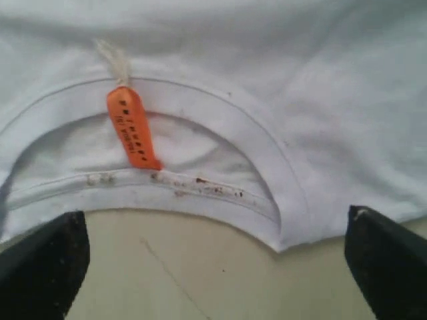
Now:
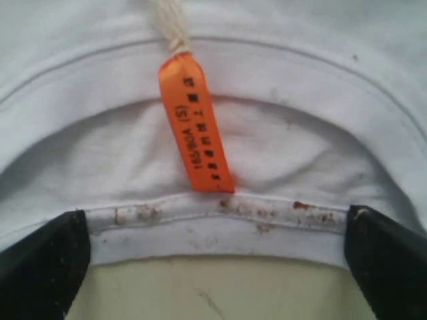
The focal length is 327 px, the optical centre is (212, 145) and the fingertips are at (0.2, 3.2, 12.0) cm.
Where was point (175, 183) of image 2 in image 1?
[124, 162]
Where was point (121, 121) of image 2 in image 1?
[94, 124]
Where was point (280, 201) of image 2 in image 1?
[187, 177]
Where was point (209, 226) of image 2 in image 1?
[145, 190]
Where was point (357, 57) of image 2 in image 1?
[231, 93]
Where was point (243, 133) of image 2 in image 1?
[166, 135]
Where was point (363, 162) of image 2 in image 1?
[239, 157]
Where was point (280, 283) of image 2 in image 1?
[193, 232]
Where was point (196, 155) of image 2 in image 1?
[131, 144]
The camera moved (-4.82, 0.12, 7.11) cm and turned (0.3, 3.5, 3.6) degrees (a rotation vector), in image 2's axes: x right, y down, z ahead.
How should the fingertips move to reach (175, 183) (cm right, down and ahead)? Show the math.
In image 1: (124, 162)
Lens distortion: small
Without the rotation = (124, 162) rotated by (-0.3, -3.5, -3.6) degrees = (104, 170)
Parallax in x = 104 − 175 = -71 px
Pixels from centre = 104 − 212 = -108 px
Depth = (focal length × move right − pixels from centre × move ahead) ÷ parallax = (327 × (-4.82) − (-108) × 7.11) ÷ (-71) = (-1576.14 − (-767.88)) ÷ (-71) = -808.26 ÷ (-71) = 11.4 cm
Right of the camera = (x − centre x) × depth ÷ focal length = (175 − 212) × 11.4 ÷ 327 = -1.3 cm
Down from the camera = (y − centre y) × depth ÷ focal length = (183 − 145) × 11.4 ÷ 327 = 1.3 cm
Offset = (right, down, depth) − fingertips = (-1.3, 1.3, 11.4) − (0.2, 3.2, 12.0) = (-1.5, -1.9, -0.6) cm
Would closing now pinch that exact spot? no
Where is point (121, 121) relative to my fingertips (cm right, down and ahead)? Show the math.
In image 1: (94, 124)
Lens distortion: small
Without the rotation = (94, 124) rotated by (-0.3, -3.5, -3.6) degrees = (70, 133)
Parallax in x = 70 − 121 = -51 px
Pixels from centre = 70 − 212 = -142 px
Depth = (focal length × move right − pixels from centre × move ahead) ÷ parallax = (327 × (-4.82) − (-142) × 7.11) ÷ (-51) = (-1576.14 − (-1009.62)) ÷ (-51) = -566.52 ÷ (-51) = 11.1 cm
Right of the camera = (x − centre x) × depth ÷ focal length = (121 − 212) × 11.1 ÷ 327 = -3.1 cm
Down from the camera = (y − centre y) × depth ÷ focal length = (121 − 145) × 11.1 ÷ 327 = -0.8 cm
Offset = (right, down, depth) − fingertips = (-3.1, -0.8, 11.1) − (0.2, 3.2, 12.0) = (-3.3, -4.0, -0.9) cm
Would closing now pinch that exact spot? no
